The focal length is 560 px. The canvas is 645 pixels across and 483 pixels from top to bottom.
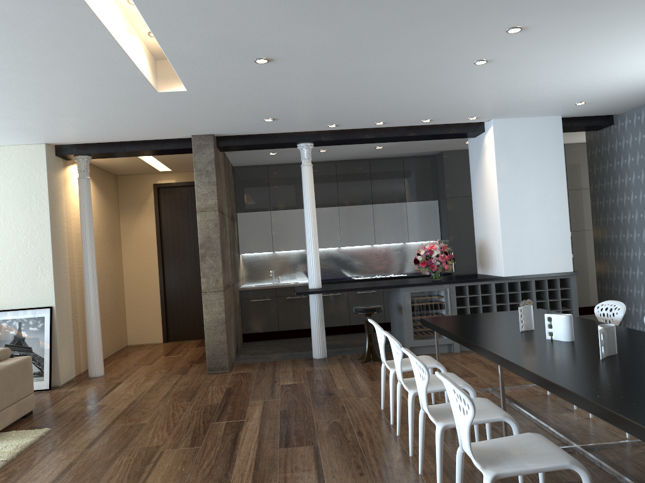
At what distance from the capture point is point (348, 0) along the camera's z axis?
11.4ft

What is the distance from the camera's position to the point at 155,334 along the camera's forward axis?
9.79 m

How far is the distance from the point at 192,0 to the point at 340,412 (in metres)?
3.51

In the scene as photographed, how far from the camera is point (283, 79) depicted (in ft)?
16.4

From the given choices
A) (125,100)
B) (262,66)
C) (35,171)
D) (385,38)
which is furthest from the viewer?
(35,171)

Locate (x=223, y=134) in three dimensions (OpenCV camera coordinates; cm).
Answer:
(-125, -136, 706)

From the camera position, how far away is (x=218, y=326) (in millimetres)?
6973

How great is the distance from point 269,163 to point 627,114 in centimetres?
542

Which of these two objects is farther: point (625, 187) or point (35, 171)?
point (625, 187)

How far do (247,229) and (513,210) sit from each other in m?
4.49

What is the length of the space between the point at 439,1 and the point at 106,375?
611cm

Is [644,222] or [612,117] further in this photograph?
[612,117]

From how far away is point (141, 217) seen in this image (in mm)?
9809

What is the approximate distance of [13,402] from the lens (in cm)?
521

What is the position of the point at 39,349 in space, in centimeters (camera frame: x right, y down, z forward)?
(-340, 131, 673)

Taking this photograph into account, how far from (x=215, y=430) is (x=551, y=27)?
4.16m

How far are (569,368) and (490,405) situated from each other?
1.87 ft

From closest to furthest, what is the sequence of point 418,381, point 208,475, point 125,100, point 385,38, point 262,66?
point 418,381 < point 208,475 < point 385,38 < point 262,66 < point 125,100

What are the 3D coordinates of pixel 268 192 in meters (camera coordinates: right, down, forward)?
(-0.95, -0.86, 9.73)

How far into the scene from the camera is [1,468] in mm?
4143

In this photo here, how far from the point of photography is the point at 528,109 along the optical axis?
683 centimetres

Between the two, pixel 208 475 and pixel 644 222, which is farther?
pixel 644 222

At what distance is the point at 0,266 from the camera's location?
6813mm
